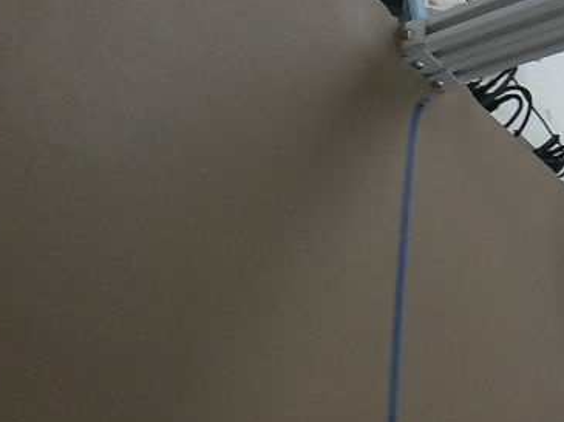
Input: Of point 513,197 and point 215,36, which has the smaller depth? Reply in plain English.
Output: Point 215,36 is closer to the camera.
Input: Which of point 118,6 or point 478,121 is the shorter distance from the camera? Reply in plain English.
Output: Point 118,6 is closer to the camera.
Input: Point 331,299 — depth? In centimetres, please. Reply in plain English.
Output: Depth: 48.6 centimetres.
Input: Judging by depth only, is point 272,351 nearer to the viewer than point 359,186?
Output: yes
